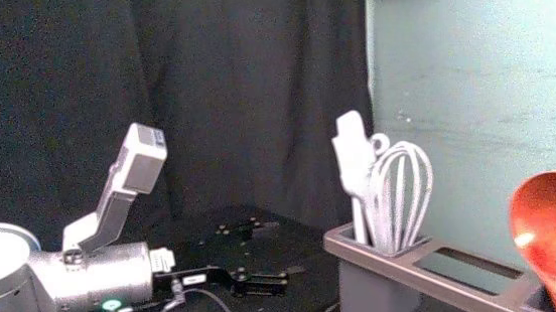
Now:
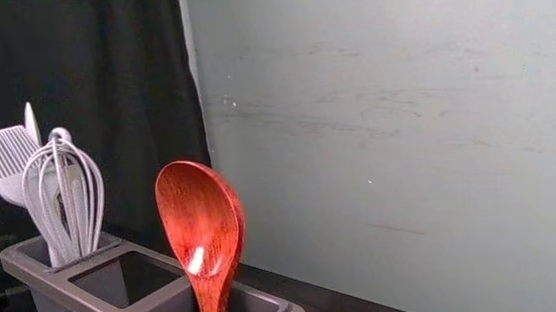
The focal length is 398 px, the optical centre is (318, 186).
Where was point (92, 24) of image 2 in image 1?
[293, 44]
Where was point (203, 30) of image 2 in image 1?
[386, 50]
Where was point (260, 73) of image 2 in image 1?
[441, 92]
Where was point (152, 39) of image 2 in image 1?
[339, 58]
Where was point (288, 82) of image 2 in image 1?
[472, 101]
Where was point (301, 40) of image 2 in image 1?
[493, 61]
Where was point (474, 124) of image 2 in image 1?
out of view
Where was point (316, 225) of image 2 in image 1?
[483, 245]
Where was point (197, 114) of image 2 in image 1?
[370, 127]
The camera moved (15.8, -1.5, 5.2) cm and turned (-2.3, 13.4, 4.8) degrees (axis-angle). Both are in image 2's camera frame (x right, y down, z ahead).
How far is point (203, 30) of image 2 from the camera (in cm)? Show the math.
Same point in image 1: (386, 50)
Lens distortion: small
Corrected for the turn = (386, 50) rotated by (2.3, -13.4, -4.8) degrees = (280, 32)
Shift in x = 280 - 203 = 77 px
Pixels from centre = 280 - 318 = -38 px
Depth = (focal length · move right - pixels from centre · move ahead) / shift = (398 · 15.8 - (-38) · 5.2) / 77 = (6288.4 - (-197.6)) / 77 = 6486 / 77 = 84.2 cm
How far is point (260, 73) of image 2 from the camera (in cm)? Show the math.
Same point in image 1: (441, 92)
Lens distortion: small
Corrected for the turn = (441, 92) rotated by (2.3, -13.4, -4.8) degrees = (337, 73)
Shift in x = 337 - 260 = 77 px
Pixels from centre = 337 - 318 = 19 px
Depth = (focal length · move right - pixels from centre · move ahead) / shift = (398 · 15.8 - 19 · 5.2) / 77 = (6288.4 - 98.8) / 77 = 6189.6 / 77 = 80.4 cm
